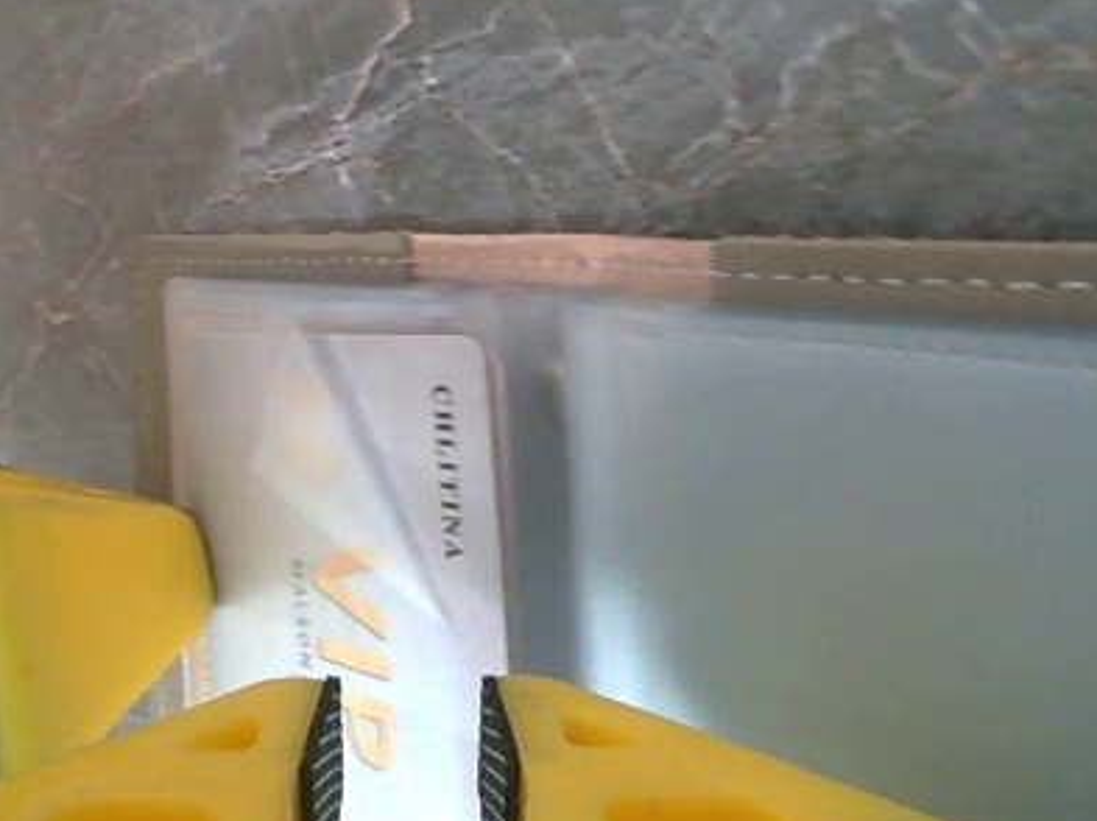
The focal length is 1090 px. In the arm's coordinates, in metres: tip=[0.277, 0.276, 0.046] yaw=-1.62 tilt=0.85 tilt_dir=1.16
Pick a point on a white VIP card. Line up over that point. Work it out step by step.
White VIP card: pixel (336, 478)
Going straight down, the gripper lands at: (597, 628)
Offset right in the picture ≈ -0.037 m
Offset up in the picture ≈ 0.007 m
Picture right, in the arm's axes = (cos(yaw), sin(yaw)) = (cos(-1.62), sin(-1.62)) = (-0.049, -0.999)
Picture up, in the arm's axes = (-sin(yaw), cos(yaw)) = (0.999, -0.049)
Move = offset right × picture right + offset up × picture up = -0.037 × (-0.049, -0.999) + 0.007 × (0.999, -0.049) = (0.009, 0.037) m
New position = tip + move = (0.277, 0.276) + (0.009, 0.037) = (0.286, 0.313) m
Distance to move = √(0.009² + 0.037²) = 0.038 m
Already lined up (within 0.02 m)? 0.038 ≥ 0.02, so no
